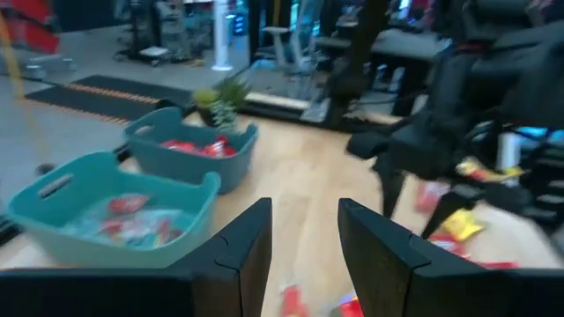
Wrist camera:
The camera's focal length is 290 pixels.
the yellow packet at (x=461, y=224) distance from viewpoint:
43.4 centimetres
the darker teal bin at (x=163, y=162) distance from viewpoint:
44.4 centimetres
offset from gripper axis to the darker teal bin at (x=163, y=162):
left by 20.0 centimetres and down by 9.8 centimetres
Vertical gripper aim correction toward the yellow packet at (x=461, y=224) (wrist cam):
down
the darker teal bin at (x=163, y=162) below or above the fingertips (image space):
above
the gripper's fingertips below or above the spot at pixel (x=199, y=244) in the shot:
above
